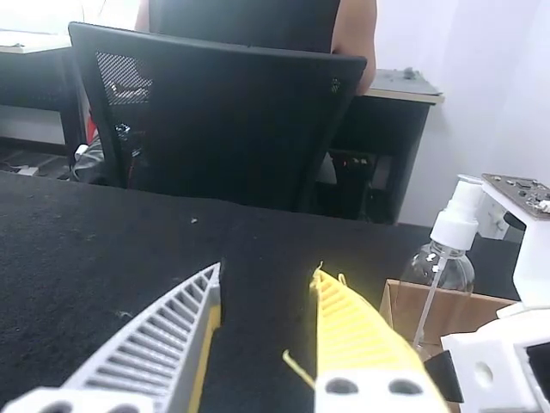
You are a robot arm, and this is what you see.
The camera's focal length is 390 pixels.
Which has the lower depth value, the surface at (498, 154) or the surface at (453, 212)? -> The surface at (453, 212)
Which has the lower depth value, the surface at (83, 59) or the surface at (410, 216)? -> The surface at (83, 59)
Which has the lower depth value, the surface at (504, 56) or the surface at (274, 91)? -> The surface at (274, 91)
